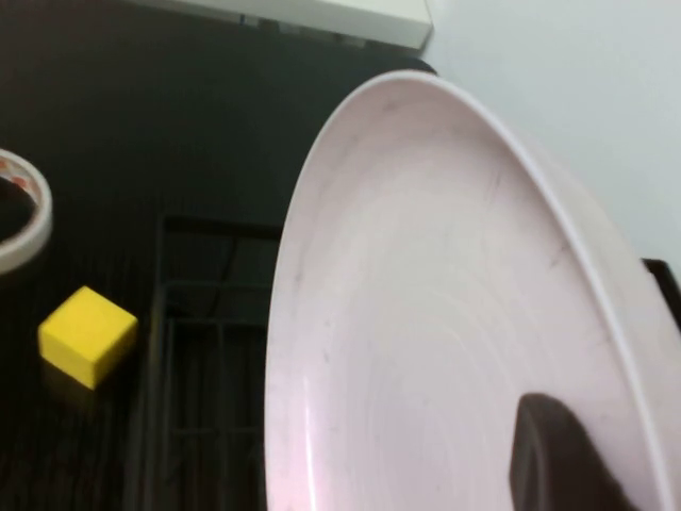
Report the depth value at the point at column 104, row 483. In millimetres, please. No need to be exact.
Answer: 342mm.
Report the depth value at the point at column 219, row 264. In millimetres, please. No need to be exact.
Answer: 442mm.
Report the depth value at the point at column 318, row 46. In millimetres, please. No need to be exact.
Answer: 611mm.
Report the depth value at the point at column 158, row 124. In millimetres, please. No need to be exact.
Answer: 498mm.
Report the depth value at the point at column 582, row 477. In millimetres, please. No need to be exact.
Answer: 87mm.
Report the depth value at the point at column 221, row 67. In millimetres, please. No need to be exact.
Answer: 554mm.
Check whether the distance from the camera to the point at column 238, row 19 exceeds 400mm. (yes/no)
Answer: Yes.
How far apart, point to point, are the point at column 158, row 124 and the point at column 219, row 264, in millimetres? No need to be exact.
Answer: 135mm.
